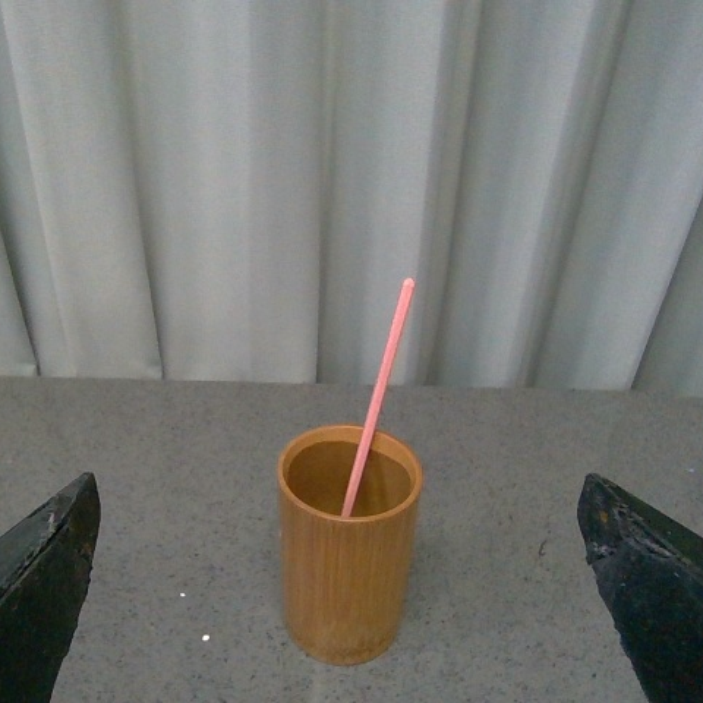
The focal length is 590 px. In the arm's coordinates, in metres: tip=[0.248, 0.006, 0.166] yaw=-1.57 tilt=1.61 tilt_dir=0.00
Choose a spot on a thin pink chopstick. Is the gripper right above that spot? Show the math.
Thin pink chopstick: at (407, 284)
Where the gripper would land: below the image
Error right in the image ~ 0.066 m
Error up in the image ~ 0.250 m
Image right, in the arm's axes = (cos(yaw), sin(yaw)) = (cos(-1.57), sin(-1.57)) = (0.001, -1.000)
Image up, in the arm's axes = (-sin(yaw), cos(yaw)) = (1.000, 0.001)
Move = error right * image right + error up * image up = 0.066 * (0.001, -1.000) + 0.250 * (1.000, 0.001) = (0.250, -0.066) m
New position = tip + move = (0.248, 0.006) + (0.250, -0.066) = (0.498, -0.060) m
Length of the move = sqrt(0.250**2 + (-0.066)**2) = 0.259 m
Lined up (within 0.02 m)? 0.259 >= 0.02, so no
